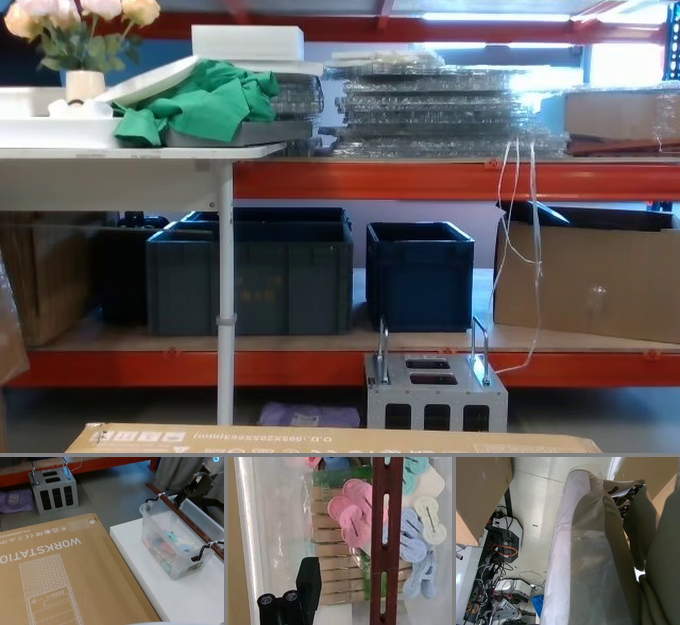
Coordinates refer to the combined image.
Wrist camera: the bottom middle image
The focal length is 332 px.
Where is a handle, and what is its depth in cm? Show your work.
Location: (386, 482)
Opposite edges: (371, 486), (401, 487)
Apparent size = √((401 − 371)² + (487 − 486)²) = 30 px
Real size ≈ 1.8 cm
Distance = focal length × real size / apparent size = 332 × 1.8 / 30 = 19.9 cm
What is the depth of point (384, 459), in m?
0.192
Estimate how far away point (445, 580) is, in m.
0.386
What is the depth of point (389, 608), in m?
0.219
